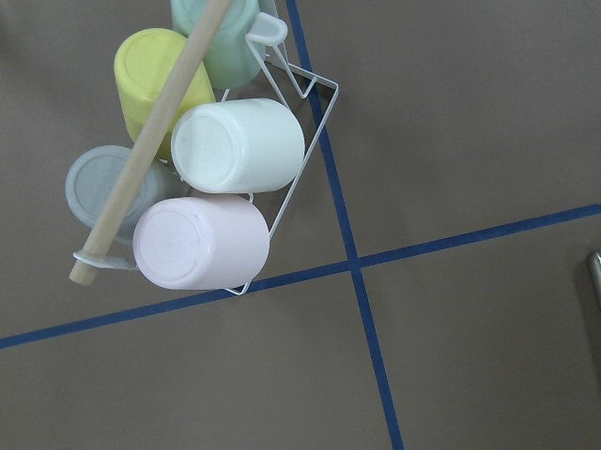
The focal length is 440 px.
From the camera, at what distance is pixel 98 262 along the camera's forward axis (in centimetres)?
26.5

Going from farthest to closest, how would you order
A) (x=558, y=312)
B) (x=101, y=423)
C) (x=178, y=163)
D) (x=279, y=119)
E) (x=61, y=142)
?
(x=61, y=142) > (x=101, y=423) > (x=558, y=312) > (x=279, y=119) > (x=178, y=163)

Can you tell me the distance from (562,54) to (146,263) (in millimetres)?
428

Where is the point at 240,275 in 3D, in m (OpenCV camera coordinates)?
(-0.044, 0.035, 0.319)

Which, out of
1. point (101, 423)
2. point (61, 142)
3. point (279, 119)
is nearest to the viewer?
point (279, 119)

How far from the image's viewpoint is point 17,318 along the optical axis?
0.447 meters

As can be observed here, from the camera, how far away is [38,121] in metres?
0.467

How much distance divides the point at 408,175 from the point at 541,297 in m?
0.166

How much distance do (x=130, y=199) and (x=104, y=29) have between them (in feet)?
0.976

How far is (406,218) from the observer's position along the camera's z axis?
0.422m

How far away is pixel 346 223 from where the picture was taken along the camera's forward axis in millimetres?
427

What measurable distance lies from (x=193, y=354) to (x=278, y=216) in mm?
159

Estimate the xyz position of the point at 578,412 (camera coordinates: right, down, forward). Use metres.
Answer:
(0.250, 0.166, 0.390)

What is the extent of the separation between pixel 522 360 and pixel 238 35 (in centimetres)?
36.7

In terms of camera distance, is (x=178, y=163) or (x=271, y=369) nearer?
(x=178, y=163)

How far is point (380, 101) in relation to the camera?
17.17 inches

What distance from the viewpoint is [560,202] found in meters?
0.410

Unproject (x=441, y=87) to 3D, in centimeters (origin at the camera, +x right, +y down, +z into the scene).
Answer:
(13.9, -13.9, 43.2)

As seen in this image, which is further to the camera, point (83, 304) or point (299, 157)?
point (83, 304)

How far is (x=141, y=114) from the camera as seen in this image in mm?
294

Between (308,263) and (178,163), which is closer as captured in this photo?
(178,163)

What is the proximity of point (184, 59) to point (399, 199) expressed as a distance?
0.239 meters

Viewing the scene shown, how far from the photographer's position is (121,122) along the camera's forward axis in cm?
45.9
